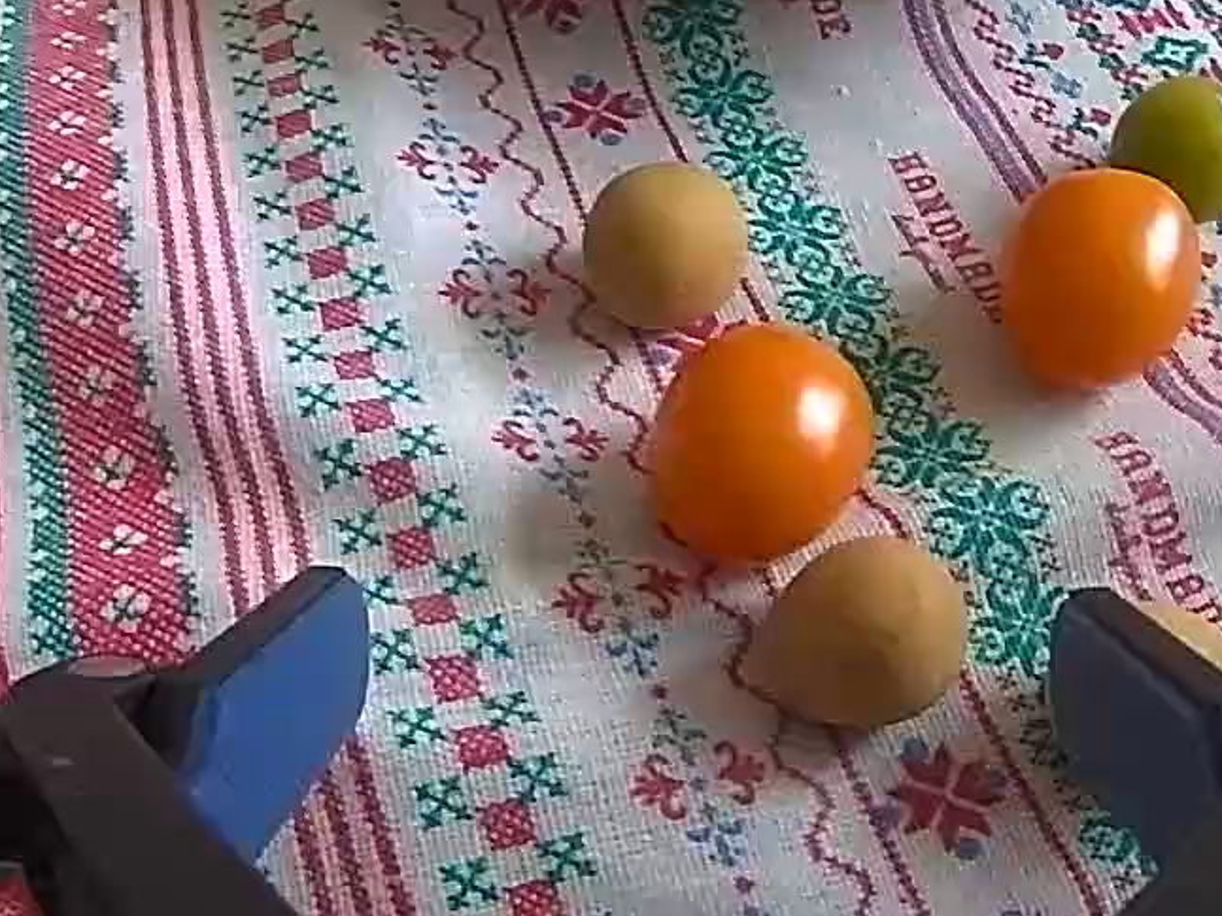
If the photo were mistakenly rotated 180 degrees and then flipped top-to-bottom, which side of centre would the tan-brown fruit at (860, 631) be on, left or right?
Left.
Which way would a fan aimed from the larger orange tomato at (1100, 278) at the tan-brown fruit at (860, 631) push the air, left or right as seen by the camera?
Left.
If you pan a magnifier downward starting at the photo's top edge, which of the green tomato at (1187, 146) or the tan-brown fruit at (860, 631) does it pass over first?
The green tomato.
